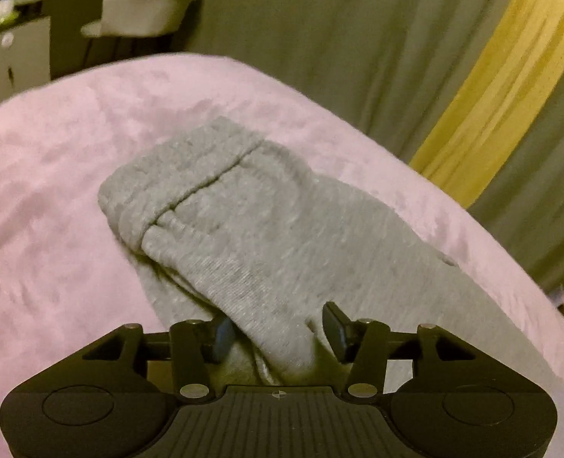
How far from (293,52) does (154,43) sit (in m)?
0.805

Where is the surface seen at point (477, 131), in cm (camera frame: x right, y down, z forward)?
(76.8, -38.6, 87.6)

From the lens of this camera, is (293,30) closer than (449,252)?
No

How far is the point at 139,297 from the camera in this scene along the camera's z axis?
0.168m

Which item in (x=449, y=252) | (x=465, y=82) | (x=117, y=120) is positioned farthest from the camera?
(x=465, y=82)

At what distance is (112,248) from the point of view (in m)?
0.182

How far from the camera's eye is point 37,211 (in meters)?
0.170

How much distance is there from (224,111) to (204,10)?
1.295m

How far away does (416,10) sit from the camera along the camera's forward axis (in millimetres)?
743

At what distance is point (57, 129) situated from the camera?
22.7 cm

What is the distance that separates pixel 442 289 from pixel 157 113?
36.3 cm

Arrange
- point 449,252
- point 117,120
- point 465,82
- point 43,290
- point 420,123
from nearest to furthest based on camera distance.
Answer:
point 43,290, point 117,120, point 449,252, point 465,82, point 420,123

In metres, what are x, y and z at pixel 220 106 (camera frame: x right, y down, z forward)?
(-0.083, -0.167, 0.355)

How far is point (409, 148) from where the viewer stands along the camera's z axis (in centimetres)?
109.4

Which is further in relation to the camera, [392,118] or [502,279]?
[392,118]

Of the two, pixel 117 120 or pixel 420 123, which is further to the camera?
pixel 420 123

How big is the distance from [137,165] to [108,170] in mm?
71

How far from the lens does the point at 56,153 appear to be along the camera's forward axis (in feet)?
0.685

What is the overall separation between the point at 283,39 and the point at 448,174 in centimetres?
92.4

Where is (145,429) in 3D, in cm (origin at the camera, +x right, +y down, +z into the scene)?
(-2.8, 4.1, 4.3)

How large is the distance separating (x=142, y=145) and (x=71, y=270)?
0.152 metres

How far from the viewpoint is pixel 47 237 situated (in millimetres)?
164

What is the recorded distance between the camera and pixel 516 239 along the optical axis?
3.216 ft
